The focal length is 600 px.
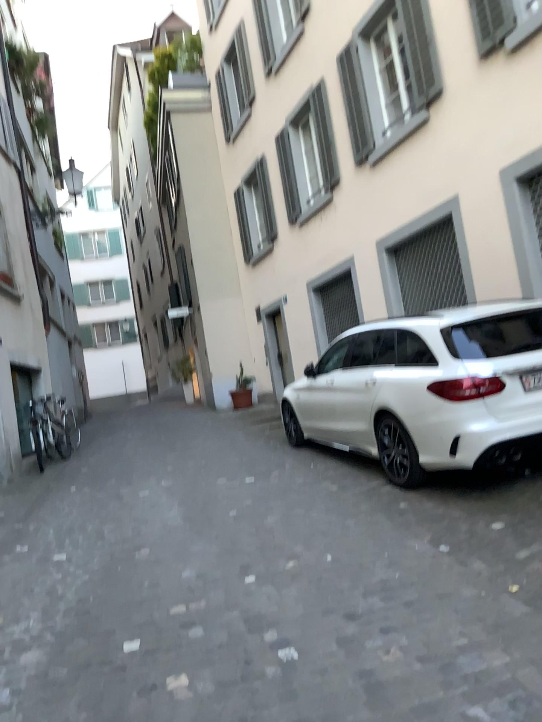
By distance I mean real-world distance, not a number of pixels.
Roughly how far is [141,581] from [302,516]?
1.47m

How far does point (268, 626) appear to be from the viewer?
2.97m

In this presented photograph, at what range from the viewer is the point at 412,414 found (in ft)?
15.5

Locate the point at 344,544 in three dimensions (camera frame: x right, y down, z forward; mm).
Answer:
(500, 1282, 4035)

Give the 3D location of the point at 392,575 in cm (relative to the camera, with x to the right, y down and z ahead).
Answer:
(70, 127, 343)

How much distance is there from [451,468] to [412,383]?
736mm

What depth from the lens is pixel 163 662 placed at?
274cm

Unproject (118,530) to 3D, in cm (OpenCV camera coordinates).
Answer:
(-125, 147, 498)

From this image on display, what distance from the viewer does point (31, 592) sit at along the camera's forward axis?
3.83 meters

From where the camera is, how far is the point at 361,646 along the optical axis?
2672 mm

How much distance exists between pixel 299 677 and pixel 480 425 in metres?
2.38

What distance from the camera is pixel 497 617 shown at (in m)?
2.79

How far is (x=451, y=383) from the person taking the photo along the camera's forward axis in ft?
14.6

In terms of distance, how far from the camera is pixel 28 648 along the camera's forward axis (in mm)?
3049

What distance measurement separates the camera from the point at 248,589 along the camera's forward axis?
11.4 ft

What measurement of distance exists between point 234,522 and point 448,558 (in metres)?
1.87
